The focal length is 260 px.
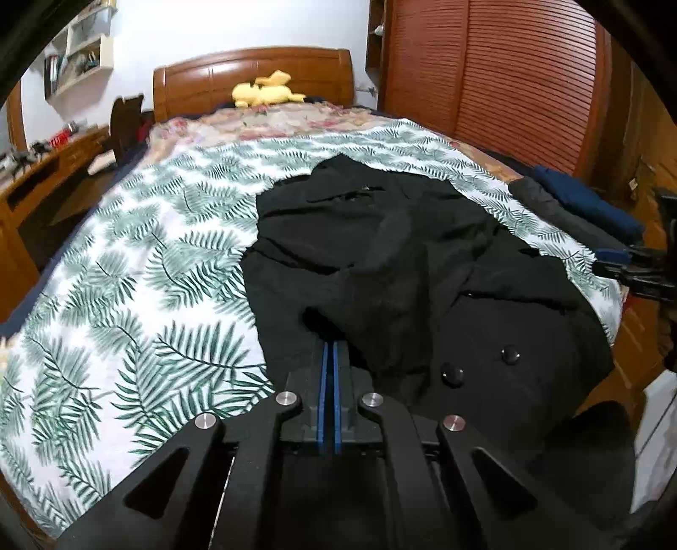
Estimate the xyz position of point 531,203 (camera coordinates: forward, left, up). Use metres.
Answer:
(0.484, -0.494, 0.205)

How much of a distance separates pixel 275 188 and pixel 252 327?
30.8 cm

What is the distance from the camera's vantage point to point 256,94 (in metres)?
1.200

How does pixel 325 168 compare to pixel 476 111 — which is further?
pixel 476 111

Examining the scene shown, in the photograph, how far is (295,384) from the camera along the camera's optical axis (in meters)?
0.089

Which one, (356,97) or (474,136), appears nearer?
(474,136)

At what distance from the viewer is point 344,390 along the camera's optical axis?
8.3cm

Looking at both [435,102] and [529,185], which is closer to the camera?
[529,185]

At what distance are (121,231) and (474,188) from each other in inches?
32.09

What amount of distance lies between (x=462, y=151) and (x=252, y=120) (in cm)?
104.8

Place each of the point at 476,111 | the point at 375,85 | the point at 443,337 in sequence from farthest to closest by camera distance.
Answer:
the point at 375,85 > the point at 476,111 > the point at 443,337

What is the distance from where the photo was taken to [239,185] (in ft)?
1.691

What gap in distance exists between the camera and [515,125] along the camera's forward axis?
66.4 cm

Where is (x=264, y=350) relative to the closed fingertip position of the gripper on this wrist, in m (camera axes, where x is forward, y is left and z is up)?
(0.098, 0.062, -0.024)

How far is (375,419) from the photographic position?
0.071m

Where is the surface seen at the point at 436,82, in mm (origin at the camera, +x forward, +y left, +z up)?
(916, -510, 999)

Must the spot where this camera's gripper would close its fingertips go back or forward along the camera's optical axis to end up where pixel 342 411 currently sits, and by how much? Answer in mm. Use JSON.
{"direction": "back", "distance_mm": 57}

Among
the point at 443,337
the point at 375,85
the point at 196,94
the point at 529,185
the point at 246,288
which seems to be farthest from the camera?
the point at 375,85

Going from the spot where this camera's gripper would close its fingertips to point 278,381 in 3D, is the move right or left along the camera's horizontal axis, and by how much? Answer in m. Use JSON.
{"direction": "left", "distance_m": 0.044}

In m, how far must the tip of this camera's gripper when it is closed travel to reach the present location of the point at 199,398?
0.138

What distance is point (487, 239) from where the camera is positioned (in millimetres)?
358

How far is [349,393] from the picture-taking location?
0.082 m

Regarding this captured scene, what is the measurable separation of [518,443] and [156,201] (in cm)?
71.4

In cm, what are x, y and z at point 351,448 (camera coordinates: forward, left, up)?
(6.3, -0.5, -4.6)

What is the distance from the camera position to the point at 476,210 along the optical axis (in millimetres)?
406

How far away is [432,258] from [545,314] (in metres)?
0.171

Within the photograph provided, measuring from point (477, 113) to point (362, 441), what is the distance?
122.2 cm
